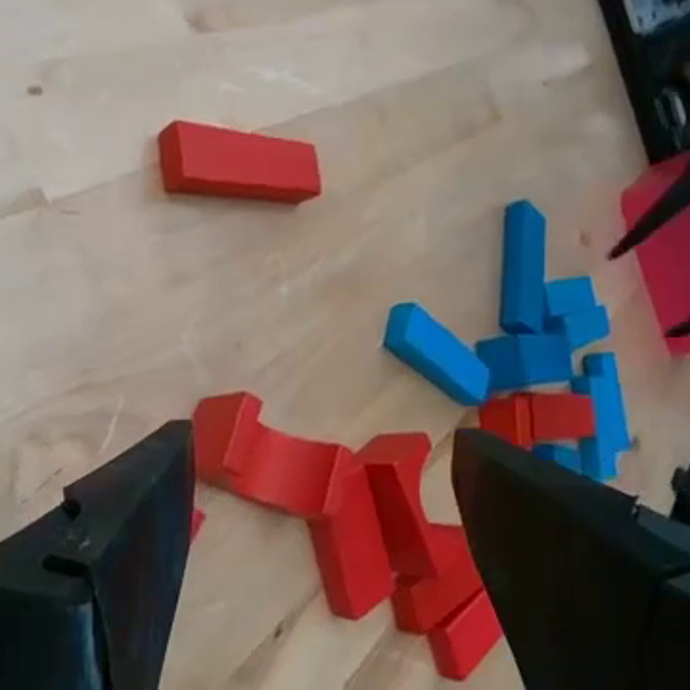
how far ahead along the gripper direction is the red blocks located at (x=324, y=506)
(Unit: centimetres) 11.5 centimetres from the fingertips.
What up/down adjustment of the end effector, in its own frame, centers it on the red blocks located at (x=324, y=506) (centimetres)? You need 8.8 centimetres down.
